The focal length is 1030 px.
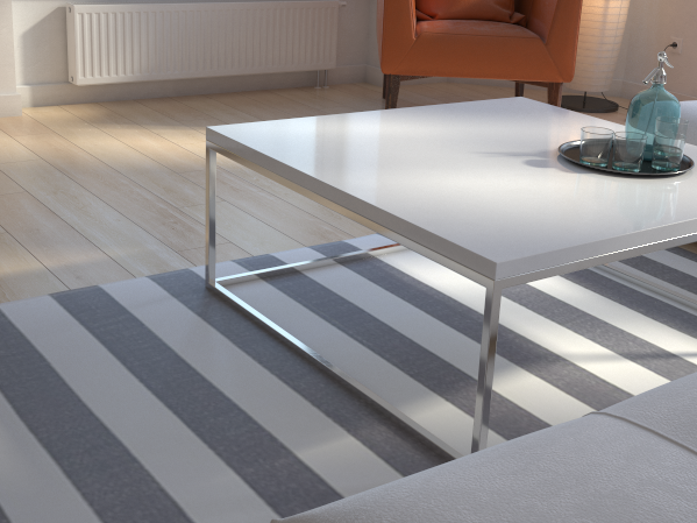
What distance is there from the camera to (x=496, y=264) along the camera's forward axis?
5.82ft

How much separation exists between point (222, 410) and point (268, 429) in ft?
0.39

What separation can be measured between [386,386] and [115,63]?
2966 millimetres

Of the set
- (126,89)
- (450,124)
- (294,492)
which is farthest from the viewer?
(126,89)

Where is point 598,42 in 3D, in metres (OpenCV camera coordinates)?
(1.26, -1.10, 5.10)

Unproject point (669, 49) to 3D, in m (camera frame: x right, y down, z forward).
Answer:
(1.70, -1.12, 5.33)

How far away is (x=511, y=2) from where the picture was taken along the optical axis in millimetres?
4769

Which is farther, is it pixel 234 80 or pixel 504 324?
pixel 234 80

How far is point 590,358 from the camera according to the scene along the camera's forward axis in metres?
2.44

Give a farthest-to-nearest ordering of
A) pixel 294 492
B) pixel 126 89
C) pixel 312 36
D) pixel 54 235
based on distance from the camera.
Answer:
pixel 312 36, pixel 126 89, pixel 54 235, pixel 294 492

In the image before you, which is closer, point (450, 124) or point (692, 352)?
point (692, 352)

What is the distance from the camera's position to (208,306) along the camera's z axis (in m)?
2.63

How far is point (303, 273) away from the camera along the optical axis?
288cm

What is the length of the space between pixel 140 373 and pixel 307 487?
57cm

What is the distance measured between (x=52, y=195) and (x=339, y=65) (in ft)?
7.93

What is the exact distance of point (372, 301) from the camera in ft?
8.90

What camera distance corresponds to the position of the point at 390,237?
6.63ft

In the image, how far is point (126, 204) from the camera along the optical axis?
343cm

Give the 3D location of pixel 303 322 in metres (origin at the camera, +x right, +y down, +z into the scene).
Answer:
(-0.11, 0.15, 2.57)

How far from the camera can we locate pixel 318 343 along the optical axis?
8.07ft

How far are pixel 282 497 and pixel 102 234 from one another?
1.51m

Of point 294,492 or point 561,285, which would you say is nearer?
point 294,492

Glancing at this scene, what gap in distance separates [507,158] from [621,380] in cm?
58
